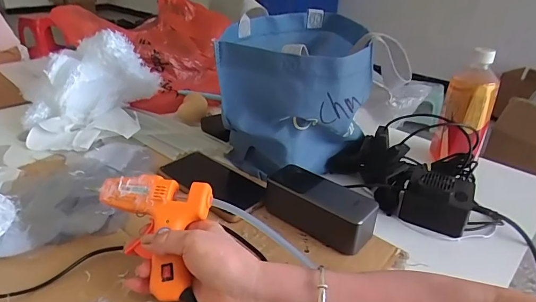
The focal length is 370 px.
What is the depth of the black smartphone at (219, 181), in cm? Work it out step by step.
Edges: (171, 162), (254, 207)
Real size across the view: about 13.4 cm
Size in pixels = sqrt((254 - 171)^2 + (207 - 162)^2) = 94 px
Distance = focal length * real size / size in pixels = 370 * 13.4 / 94 = 52.7 cm
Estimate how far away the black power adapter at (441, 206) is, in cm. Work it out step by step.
Edges: (404, 190), (470, 212)
Real size across the view: about 8.7 cm
Size in pixels = sqrt((470 - 404)^2 + (212 - 190)^2) = 70 px
Distance = focal length * real size / size in pixels = 370 * 8.7 / 70 = 46.0 cm
